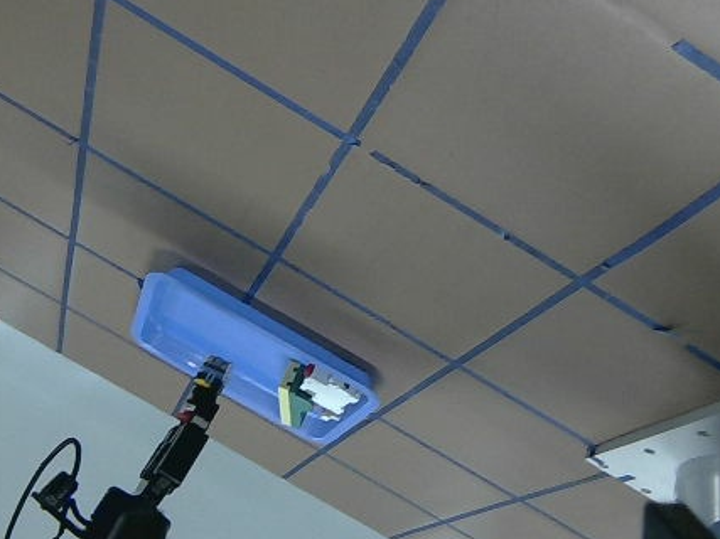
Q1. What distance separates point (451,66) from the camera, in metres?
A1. Estimated at 0.559 metres.

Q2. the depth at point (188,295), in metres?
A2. 1.012 metres from the camera.

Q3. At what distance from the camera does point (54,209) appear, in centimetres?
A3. It's 98.4 centimetres away.

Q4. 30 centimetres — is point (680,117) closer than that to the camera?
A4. nope

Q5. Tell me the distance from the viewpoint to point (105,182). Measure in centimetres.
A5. 88.0 centimetres or so.

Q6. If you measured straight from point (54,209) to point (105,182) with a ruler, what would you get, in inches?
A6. ~5.7 inches

